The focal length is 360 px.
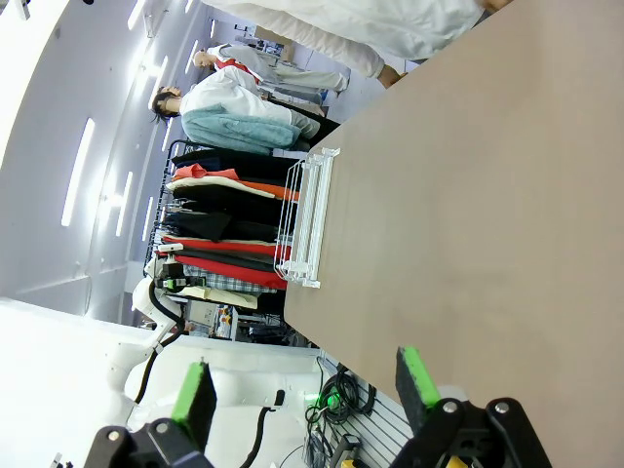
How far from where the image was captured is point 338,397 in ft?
2.478

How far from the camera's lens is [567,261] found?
0.247 metres

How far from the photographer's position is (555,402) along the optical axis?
0.749 feet

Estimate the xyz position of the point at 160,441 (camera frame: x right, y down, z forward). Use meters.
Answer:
(-0.040, 0.053, 0.081)

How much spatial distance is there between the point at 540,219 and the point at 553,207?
19 millimetres

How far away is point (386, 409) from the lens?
2.069 ft

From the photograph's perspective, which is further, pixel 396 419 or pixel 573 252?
pixel 396 419

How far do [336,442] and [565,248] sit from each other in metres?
0.702

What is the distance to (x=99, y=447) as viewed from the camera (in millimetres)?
75

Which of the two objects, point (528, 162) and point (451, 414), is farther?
point (528, 162)

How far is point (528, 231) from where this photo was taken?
0.966 feet

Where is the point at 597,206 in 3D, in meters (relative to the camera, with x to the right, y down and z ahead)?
(0.238, -0.032, 0.221)

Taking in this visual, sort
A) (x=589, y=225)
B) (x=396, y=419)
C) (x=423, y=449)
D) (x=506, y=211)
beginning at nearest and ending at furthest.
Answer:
1. (x=423, y=449)
2. (x=589, y=225)
3. (x=506, y=211)
4. (x=396, y=419)

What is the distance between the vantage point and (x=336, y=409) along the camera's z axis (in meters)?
0.747

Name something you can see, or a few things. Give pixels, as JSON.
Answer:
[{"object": "dispenser", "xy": [304, 217]}]

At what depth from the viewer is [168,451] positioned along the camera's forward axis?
7.7 centimetres

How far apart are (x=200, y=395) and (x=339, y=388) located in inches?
27.92

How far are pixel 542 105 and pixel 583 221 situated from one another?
0.128 m
